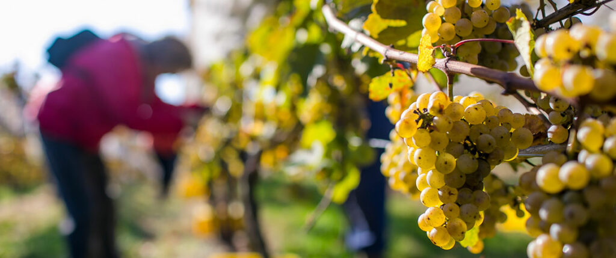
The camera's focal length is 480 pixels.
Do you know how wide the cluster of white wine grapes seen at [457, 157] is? 7.4 centimetres
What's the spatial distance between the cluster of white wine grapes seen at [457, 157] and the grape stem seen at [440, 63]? 7.1 centimetres
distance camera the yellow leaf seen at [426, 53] 35.9 centimetres
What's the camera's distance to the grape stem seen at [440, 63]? 35.2 centimetres
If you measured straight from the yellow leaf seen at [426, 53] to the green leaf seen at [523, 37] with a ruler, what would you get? 6.7 centimetres
